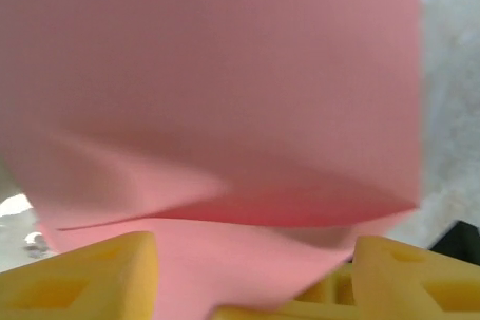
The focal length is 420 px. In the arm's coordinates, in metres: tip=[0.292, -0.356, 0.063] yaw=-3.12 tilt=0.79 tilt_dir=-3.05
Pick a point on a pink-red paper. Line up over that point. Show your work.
Pink-red paper: pixel (173, 29)
Going straight down, the gripper lands at: (149, 176)
Gap right in the picture: about 0.014 m
Gap up in the picture: about 0.042 m
Picture right, in the arm's axes = (cos(yaw), sin(yaw)) = (cos(-3.12), sin(-3.12)) = (-1.000, -0.022)
Picture up, in the arm's axes = (-sin(yaw), cos(yaw)) = (0.022, -1.000)
Move = gap right * picture right + gap up * picture up = 0.014 * (-1.000, -0.022) + 0.042 * (0.022, -1.000) = (-0.013, -0.042) m
New position = tip + move = (0.292, -0.356) + (-0.013, -0.042) = (0.279, -0.398) m
Length of the move = sqrt((-0.013)^2 + (-0.042)^2) = 0.044 m
Lined up to begin with (within 0.02 m)? 0.044 >= 0.02, so no
